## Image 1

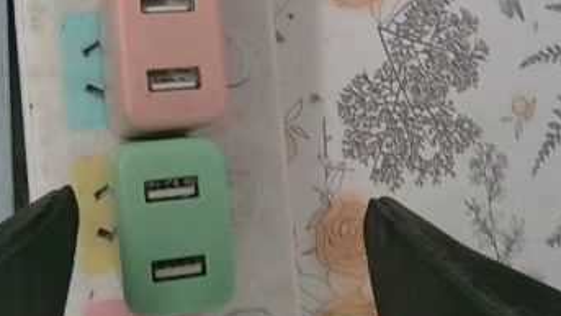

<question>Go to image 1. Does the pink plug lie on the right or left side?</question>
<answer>Left.</answer>
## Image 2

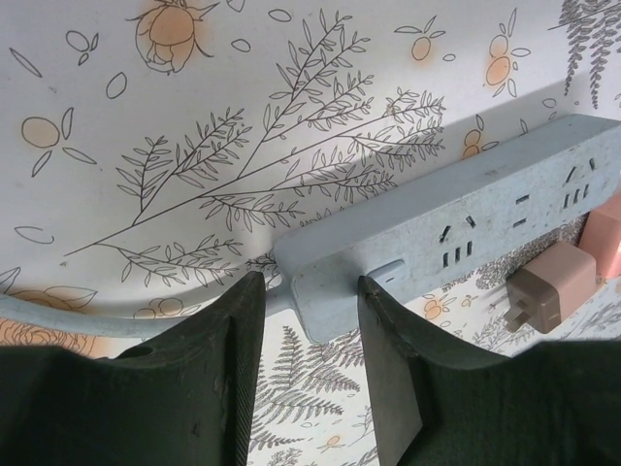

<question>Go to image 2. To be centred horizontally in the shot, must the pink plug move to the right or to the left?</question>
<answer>Left.</answer>
